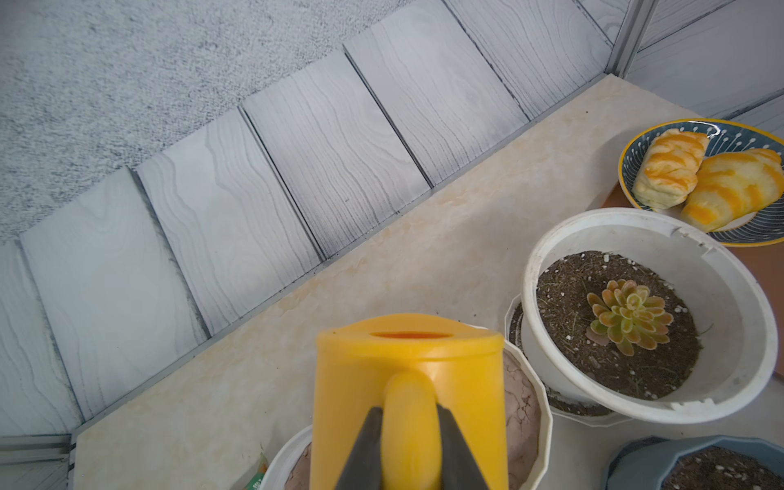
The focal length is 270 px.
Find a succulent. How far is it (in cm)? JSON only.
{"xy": [633, 319], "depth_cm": 23.6}
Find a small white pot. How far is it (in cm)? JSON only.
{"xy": [720, 291], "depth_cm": 21.4}
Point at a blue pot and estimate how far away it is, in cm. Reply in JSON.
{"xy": [643, 462], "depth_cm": 21.0}
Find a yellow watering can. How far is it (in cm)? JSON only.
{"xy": [409, 419], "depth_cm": 6.3}
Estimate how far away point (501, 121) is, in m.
0.484
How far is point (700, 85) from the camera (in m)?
0.466
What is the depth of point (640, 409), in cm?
18.5
